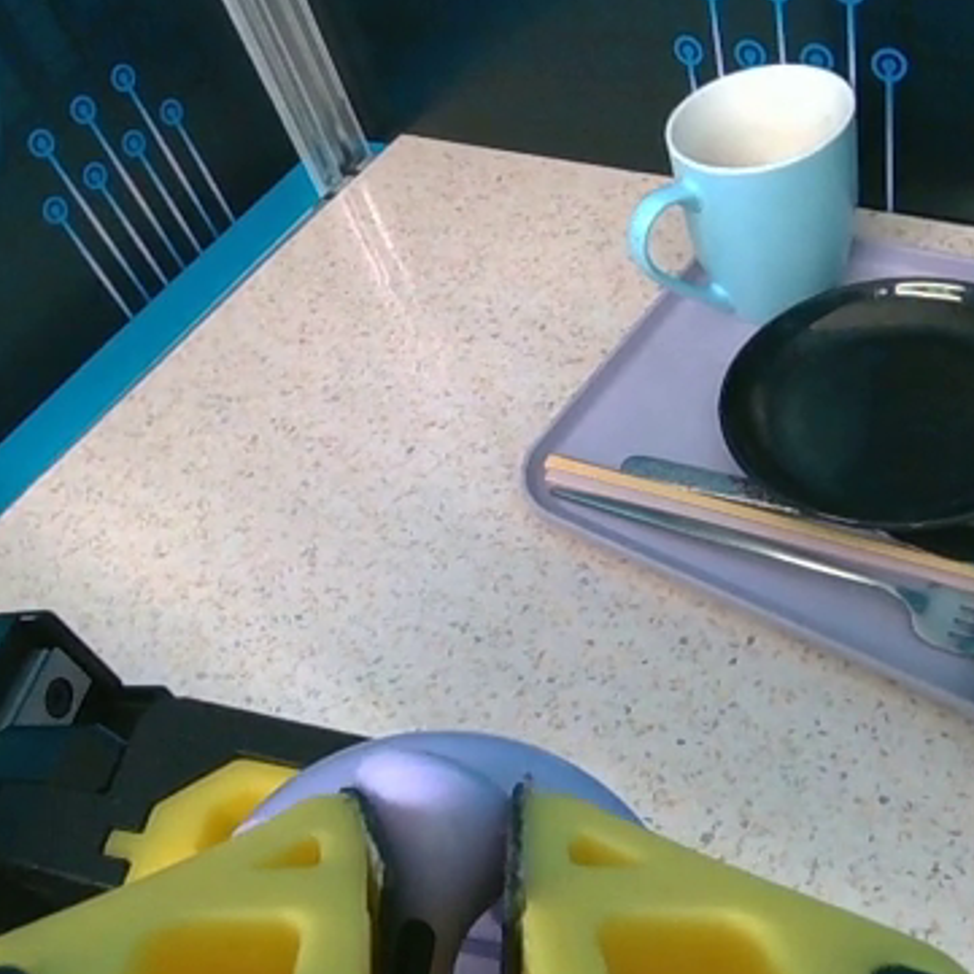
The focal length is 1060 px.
Prompt: If this picture were projected onto a translucent screen, which side would the black plate at pixel (902, 400) be on for someone watching from behind it: right or left?
Response: Left

Prompt: If you cut the photo in half but wanted to keep the part of the lavender tray at pixel (651, 400), which half would you keep, right or left?
Response: Right

